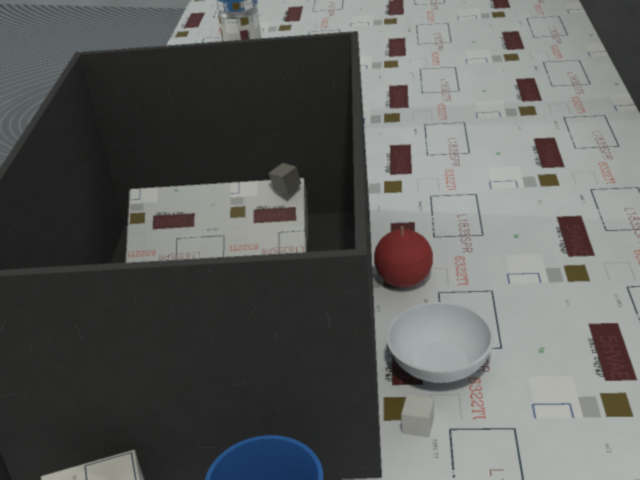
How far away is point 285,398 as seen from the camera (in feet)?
2.126

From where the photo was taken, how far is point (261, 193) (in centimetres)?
92.1

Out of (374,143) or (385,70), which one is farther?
(385,70)

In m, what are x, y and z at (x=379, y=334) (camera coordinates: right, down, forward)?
(0.057, 0.091, 0.840)

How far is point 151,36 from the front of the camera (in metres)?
4.135

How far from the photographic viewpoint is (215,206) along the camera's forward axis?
92.0 cm

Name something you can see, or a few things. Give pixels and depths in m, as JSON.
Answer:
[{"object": "box", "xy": [216, 221], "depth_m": 0.913}, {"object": "bowl", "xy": [440, 341], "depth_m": 0.817}]

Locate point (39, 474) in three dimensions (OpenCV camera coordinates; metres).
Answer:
(-0.227, 0.190, 0.702)

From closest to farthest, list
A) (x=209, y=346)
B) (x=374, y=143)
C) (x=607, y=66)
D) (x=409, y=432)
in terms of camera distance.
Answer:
(x=209, y=346) < (x=409, y=432) < (x=374, y=143) < (x=607, y=66)

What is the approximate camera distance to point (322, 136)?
0.964 metres

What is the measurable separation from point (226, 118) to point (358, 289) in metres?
0.422

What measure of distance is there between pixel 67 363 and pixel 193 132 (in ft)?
1.295

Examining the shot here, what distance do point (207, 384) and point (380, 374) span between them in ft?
0.677

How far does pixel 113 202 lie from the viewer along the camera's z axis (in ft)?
3.279

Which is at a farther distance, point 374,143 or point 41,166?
point 374,143

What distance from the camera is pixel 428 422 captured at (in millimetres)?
716

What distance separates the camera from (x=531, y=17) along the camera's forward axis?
147.9cm

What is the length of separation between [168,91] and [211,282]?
40.7cm
